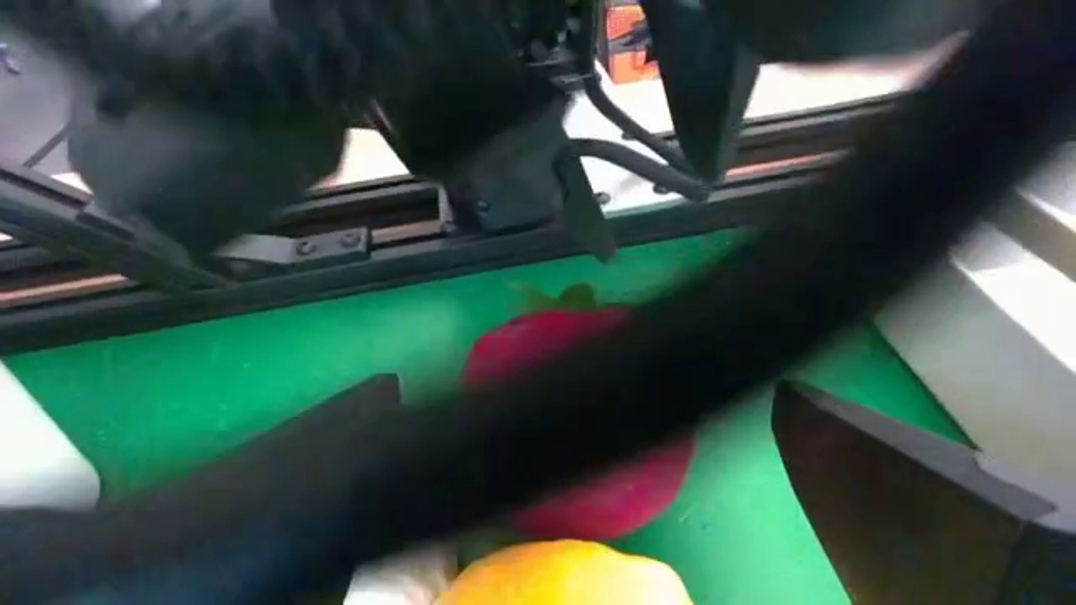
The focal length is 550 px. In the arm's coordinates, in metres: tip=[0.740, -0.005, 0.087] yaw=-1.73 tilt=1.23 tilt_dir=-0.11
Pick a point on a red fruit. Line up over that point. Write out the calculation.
Red fruit: at (607, 506)
Spot straight below the gripper: (603, 505)
Offset right in the picture ~ 0.001 m
Offset up in the picture ~ 0.001 m
Picture right, in the arm's axes = (cos(yaw), sin(yaw)) = (cos(-1.73), sin(-1.73)) = (-0.159, -0.987)
Picture up, in the arm's axes = (-sin(yaw), cos(yaw)) = (0.987, -0.159)
Move = offset right * picture right + offset up * picture up = 0.001 * (-0.159, -0.987) + 0.001 * (0.987, -0.159) = (0.001, -0.001) m
Goal = tip + move = (0.740, -0.005) + (0.001, -0.001) = (0.741, -0.006) m
Distance to move = sqrt(0.001**2 + (-0.001)**2) = 0.001 m
Lined up before the move (within 0.02 m)? 0.001 < 0.02, so yes
